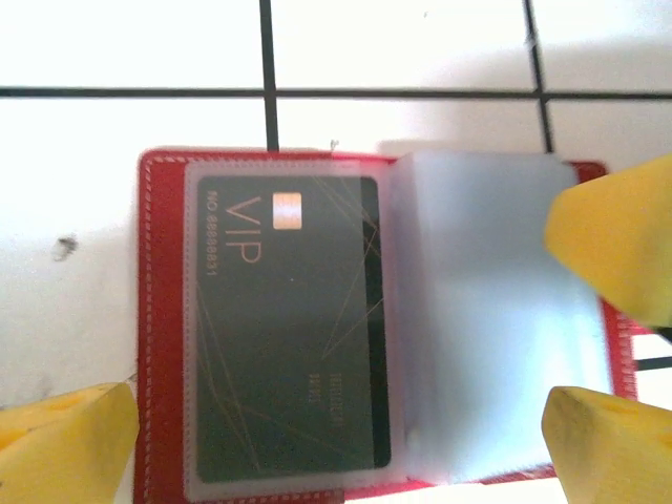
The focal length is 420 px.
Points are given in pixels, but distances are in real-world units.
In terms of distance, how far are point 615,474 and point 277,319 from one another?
0.277 feet

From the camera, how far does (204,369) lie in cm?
11.7

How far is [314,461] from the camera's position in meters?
0.116

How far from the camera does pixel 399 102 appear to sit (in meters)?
0.144

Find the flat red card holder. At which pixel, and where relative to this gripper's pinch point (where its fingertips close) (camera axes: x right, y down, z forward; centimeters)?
[163, 315], offset (-5.1, -1.7, 2.6)

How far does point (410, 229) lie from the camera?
0.129m

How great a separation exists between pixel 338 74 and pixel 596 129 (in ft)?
0.325

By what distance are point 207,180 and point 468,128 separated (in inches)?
3.60

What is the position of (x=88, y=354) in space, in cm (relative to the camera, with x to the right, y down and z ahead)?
(-7.0, 2.9, 11.8)

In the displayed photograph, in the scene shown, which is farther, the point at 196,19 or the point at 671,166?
the point at 196,19

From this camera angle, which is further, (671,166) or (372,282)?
(372,282)

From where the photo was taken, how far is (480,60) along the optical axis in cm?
15.1

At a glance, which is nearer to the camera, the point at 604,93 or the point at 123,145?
the point at 123,145

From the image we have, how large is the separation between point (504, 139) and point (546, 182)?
2.3 cm

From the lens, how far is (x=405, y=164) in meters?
0.134

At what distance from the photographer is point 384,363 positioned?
0.124 m

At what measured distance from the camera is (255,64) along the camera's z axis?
5.44 inches

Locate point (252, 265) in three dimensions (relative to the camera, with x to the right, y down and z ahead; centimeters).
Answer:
(-2.4, 0.3, 12.3)
